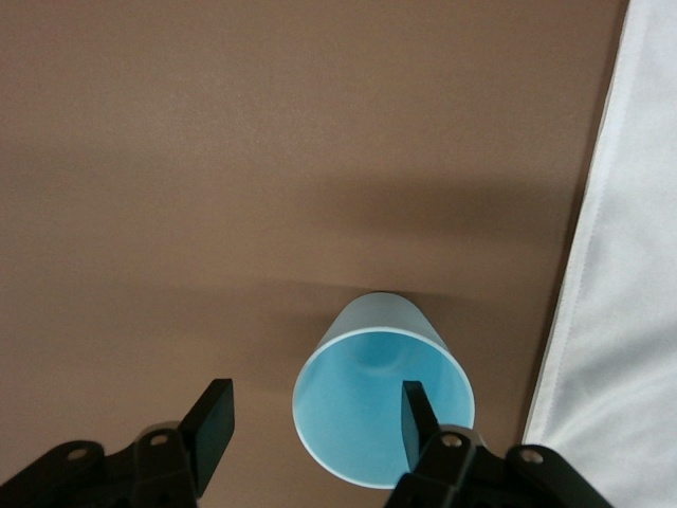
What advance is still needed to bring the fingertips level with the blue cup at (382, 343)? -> 9.2 cm
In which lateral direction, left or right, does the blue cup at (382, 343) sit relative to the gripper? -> right
